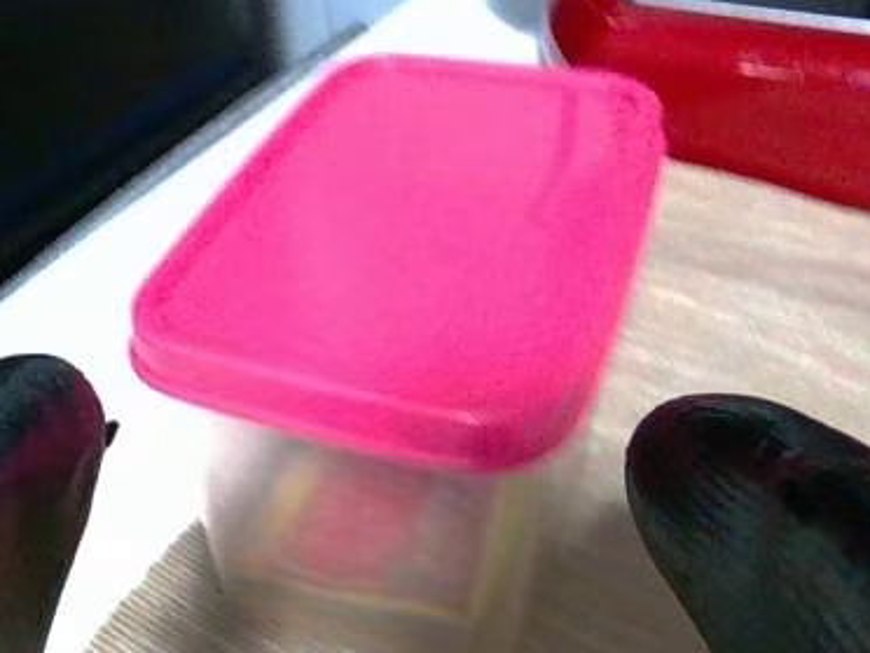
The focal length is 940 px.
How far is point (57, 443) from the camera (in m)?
0.089
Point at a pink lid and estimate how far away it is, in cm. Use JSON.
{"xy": [401, 289], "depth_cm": 13.1}
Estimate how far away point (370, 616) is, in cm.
16.7
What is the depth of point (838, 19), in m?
0.233
